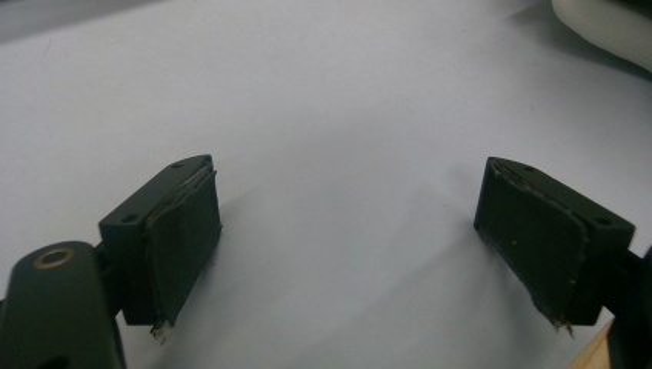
- I need to know which is nearer the camera, the spot at (532, 33) or the spot at (225, 259). Answer in a sentence.
- Comparing the spot at (532, 33) and the spot at (225, 259), the smaller distance from the camera belongs to the spot at (225, 259).
- The spot at (411, 113) — depth? Answer in a sentence.
- By my estimate, the spot at (411, 113) is 13.2 cm from the camera.
- What's the camera's distance to the spot at (291, 288)? Answer in a sentence.
- The depth at the spot at (291, 288) is 9.3 cm.
- If you measured straight from the spot at (225, 259) to the spot at (532, 33) with a ruler, what would you get? Answer in a sentence.
- The distance from the spot at (225, 259) to the spot at (532, 33) is 17.7 cm.
- Which has the lower depth value, the spot at (479, 348) or the spot at (14, 189)? Answer in a sentence.
- Comparing the spot at (479, 348) and the spot at (14, 189), the smaller distance from the camera belongs to the spot at (479, 348).
- How far into the scene is the spot at (522, 171), counting from the camera? Answer in a sentence.
- Along the camera's viewing axis, the spot at (522, 171) is 8.0 cm out.
